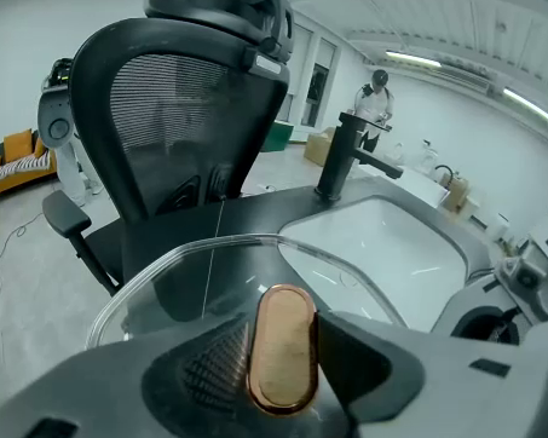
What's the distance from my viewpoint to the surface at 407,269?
I'd say 27.1 cm.
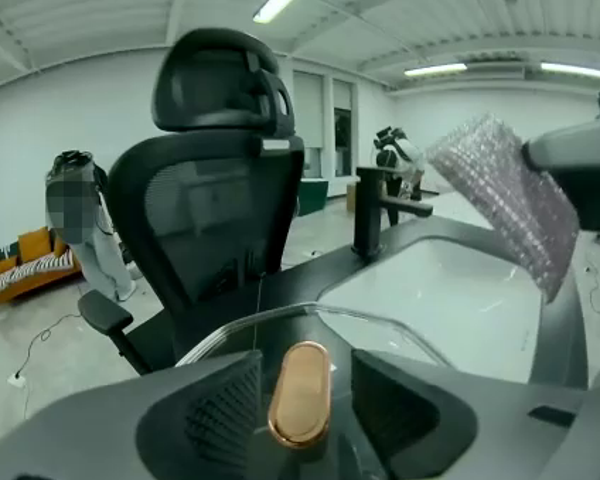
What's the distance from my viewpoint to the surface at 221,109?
I'd say 29.4 cm.
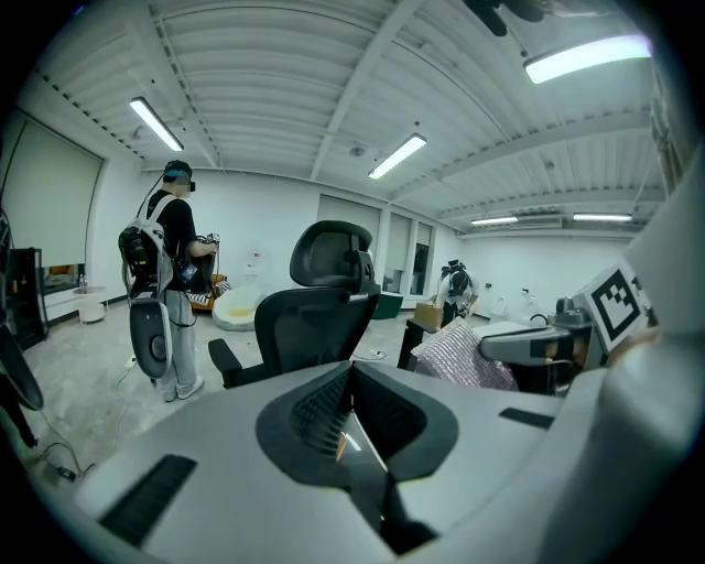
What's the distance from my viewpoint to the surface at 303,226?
I'd say 328.4 cm.
